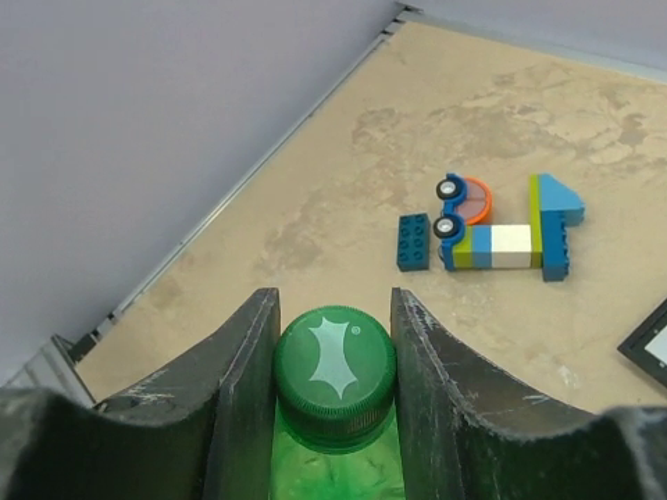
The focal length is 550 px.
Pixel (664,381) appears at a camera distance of 435 millimeters.
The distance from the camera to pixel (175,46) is 682 millimeters.
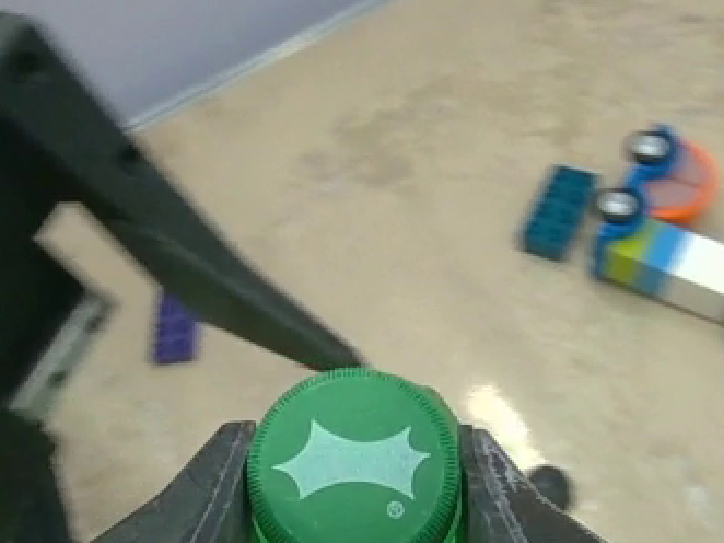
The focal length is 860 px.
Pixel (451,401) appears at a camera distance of 532 millimeters.
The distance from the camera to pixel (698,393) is 497 millimeters.
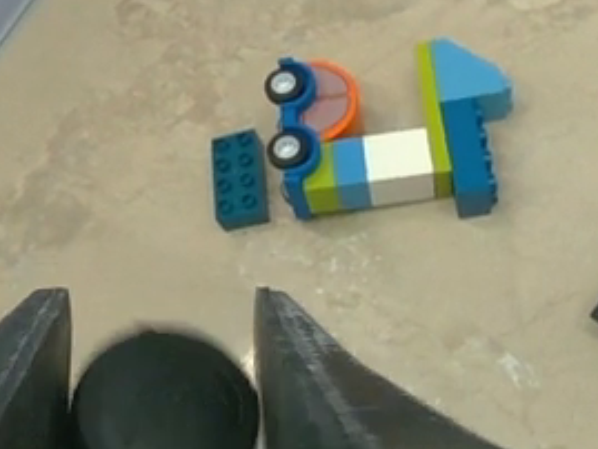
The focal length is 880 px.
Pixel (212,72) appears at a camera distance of 649 millimeters.
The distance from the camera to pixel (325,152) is 538 millimeters.
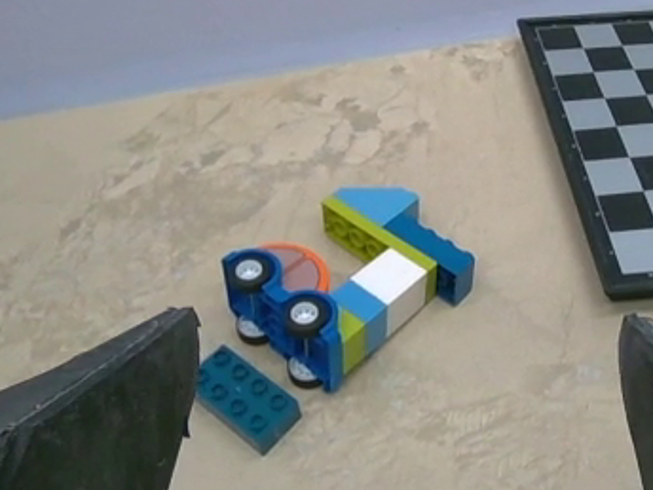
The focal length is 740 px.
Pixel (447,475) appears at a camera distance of 413 millimeters.
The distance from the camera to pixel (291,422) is 441 millimeters.
